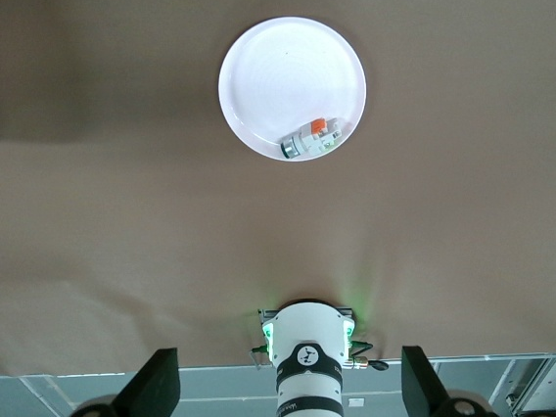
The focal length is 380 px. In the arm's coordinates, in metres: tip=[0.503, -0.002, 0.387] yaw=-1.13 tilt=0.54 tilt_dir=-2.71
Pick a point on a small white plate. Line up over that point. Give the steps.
Small white plate: at (290, 72)
Spot straight below the gripper: (304, 74)
Gap right in the picture ≈ -0.018 m
Gap up in the picture ≈ 0.002 m
Picture right, in the arm's axes = (cos(yaw), sin(yaw)) = (cos(-1.13), sin(-1.13)) = (0.427, -0.904)
Picture up, in the arm's axes = (-sin(yaw), cos(yaw)) = (0.904, 0.427)
Move = gap right × picture right + gap up × picture up = -0.018 × (0.427, -0.904) + 0.002 × (0.904, 0.427) = (-0.006, 0.017) m
Goal = tip + move = (0.503, -0.002) + (-0.006, 0.017) = (0.497, 0.015) m
Length of the move = √((-0.006)² + 0.017²) = 0.018 m
Lined up to begin with (within 0.02 m)? 0.018 < 0.02, so yes
